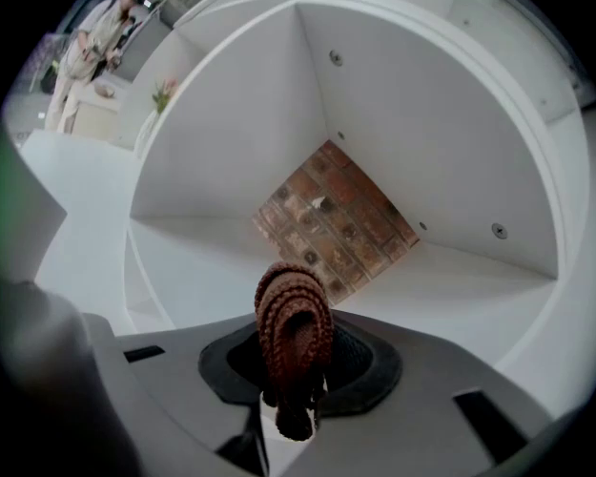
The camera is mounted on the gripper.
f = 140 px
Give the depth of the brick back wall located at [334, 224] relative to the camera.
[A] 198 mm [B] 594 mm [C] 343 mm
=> [C]
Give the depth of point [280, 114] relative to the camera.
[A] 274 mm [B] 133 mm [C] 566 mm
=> [B]
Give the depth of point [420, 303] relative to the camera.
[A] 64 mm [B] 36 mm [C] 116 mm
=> [C]
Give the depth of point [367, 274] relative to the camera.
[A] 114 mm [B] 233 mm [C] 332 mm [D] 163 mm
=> [C]
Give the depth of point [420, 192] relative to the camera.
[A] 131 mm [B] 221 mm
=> [A]
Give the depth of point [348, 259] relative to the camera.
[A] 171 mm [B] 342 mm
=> [B]
